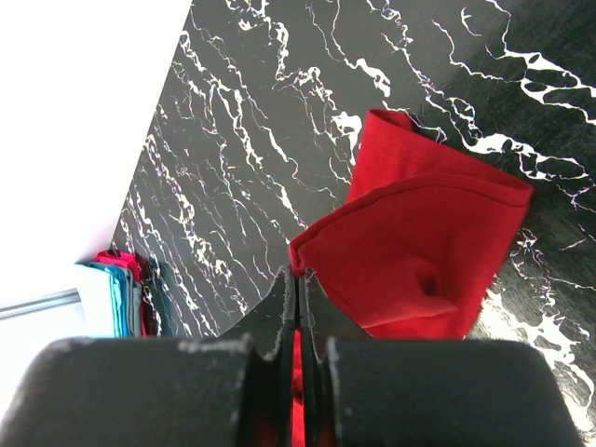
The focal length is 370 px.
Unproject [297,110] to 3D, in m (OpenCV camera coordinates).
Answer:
(-0.005, -0.136, 0.422)

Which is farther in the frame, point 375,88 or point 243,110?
point 243,110

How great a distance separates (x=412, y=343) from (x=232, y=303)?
0.552 metres

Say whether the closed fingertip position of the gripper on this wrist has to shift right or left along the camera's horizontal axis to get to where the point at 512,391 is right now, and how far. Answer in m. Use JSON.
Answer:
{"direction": "right", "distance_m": 0.020}

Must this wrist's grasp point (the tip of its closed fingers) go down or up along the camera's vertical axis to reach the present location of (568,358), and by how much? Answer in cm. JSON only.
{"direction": "down", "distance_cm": 7.8}

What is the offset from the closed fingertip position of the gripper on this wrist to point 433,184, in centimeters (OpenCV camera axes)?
(9.8, -5.0, 11.6)

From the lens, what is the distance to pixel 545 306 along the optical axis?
272 mm

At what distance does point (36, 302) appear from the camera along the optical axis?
0.917 meters

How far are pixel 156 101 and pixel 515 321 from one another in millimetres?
643

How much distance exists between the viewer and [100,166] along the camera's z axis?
70.3 cm

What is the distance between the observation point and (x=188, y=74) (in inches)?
22.56

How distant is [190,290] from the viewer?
65.2 centimetres

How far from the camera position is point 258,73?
0.460 metres

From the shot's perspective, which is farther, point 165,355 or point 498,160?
point 498,160

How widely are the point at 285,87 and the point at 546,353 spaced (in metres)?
0.368

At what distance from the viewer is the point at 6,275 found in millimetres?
798

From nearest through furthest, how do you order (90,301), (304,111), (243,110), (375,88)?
(375,88), (304,111), (243,110), (90,301)

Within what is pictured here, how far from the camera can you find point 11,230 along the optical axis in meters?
0.706

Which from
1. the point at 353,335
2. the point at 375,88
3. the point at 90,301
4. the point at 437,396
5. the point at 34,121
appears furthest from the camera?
the point at 90,301

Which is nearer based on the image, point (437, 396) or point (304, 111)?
point (437, 396)

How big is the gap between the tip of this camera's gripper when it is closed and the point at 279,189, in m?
0.318

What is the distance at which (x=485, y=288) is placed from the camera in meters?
0.289

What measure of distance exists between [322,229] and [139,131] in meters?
0.632

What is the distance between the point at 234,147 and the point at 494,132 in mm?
339

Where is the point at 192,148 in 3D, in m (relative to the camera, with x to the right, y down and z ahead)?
(-0.177, -0.128, 0.590)

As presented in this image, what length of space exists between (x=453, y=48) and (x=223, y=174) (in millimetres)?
350

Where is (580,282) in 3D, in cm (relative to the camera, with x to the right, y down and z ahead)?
(19.7, 3.9, 25.5)
